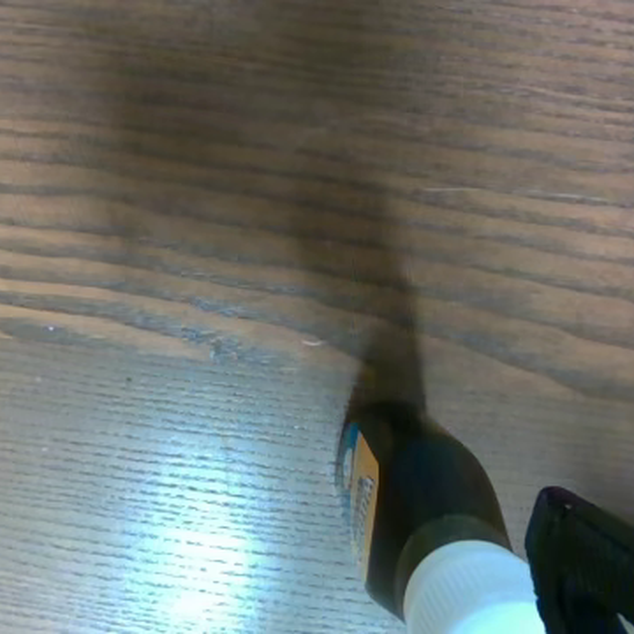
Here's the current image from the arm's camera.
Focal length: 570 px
Looking at the image, is the white cap situated on the gripper's left or right?
Right.

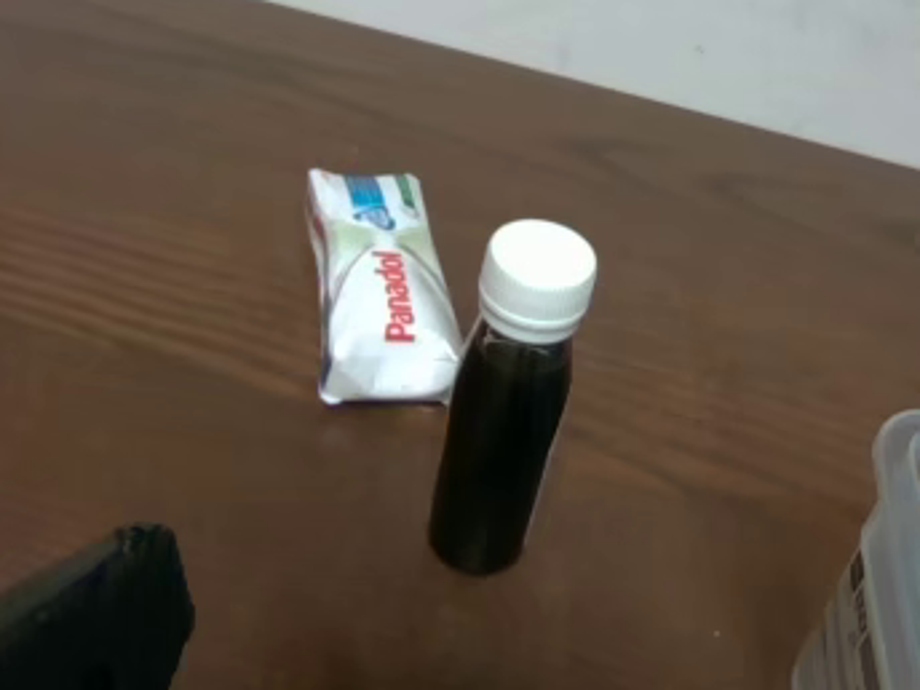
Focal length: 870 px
Looking at the image, is the container located at x=907, y=664 situated on the gripper's left or right?
Right.

